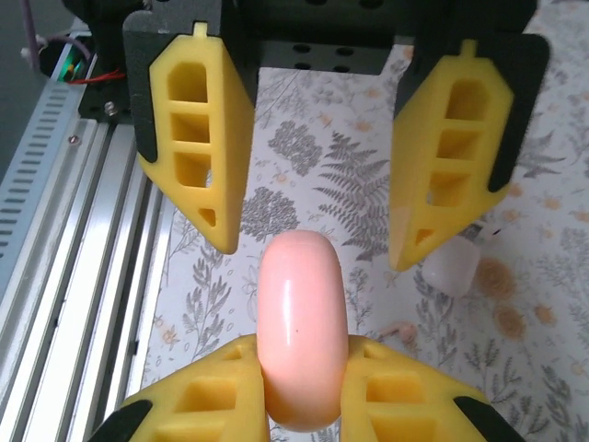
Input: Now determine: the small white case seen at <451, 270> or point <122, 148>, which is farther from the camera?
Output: point <122, 148>
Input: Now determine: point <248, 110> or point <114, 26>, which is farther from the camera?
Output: point <114, 26>
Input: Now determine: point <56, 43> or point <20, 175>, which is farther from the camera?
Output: point <56, 43>
